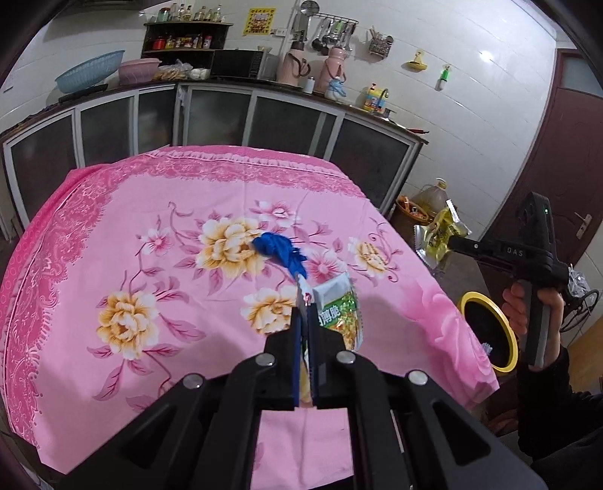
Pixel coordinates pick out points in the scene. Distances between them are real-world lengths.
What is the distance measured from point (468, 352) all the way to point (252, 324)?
0.37 m

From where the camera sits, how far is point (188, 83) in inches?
47.09

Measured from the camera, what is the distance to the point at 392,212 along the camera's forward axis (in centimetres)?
156.2

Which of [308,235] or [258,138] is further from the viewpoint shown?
[258,138]

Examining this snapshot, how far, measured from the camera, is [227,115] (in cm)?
135.0

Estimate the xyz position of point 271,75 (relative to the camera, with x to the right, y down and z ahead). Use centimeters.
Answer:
(-23.3, -141.8, 140.1)

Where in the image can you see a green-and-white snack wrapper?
(337, 309)

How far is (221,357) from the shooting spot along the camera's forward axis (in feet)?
0.76

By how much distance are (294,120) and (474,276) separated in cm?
187.5

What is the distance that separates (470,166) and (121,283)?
2.30 m

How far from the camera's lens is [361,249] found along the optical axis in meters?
0.46

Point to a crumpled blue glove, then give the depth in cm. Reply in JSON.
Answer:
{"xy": [281, 251], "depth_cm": 36.2}

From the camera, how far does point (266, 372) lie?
6.7cm

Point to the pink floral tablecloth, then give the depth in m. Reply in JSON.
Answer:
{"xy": [158, 271], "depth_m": 0.286}

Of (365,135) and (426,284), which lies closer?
(426,284)

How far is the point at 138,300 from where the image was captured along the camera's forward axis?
0.24 metres

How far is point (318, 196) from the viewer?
572 mm

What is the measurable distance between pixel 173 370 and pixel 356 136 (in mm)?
1419

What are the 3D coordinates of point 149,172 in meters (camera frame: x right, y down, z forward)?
(-0.375, -0.209, 0.454)

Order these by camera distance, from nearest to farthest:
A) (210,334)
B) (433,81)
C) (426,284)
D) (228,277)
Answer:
(210,334) < (228,277) < (426,284) < (433,81)

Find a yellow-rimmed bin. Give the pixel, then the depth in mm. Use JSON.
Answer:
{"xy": [486, 332], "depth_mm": 541}
